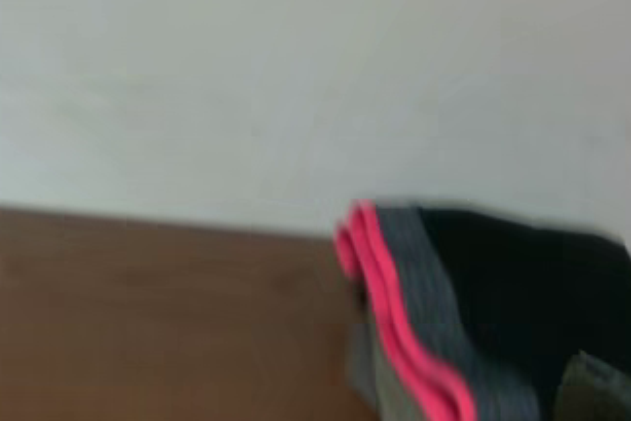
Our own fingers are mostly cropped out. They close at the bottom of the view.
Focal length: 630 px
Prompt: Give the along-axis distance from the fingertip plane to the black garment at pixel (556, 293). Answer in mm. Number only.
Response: 286

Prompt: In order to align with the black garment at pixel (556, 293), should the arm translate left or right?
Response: right

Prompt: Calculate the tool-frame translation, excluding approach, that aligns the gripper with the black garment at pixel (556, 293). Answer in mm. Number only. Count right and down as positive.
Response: [210, 182]

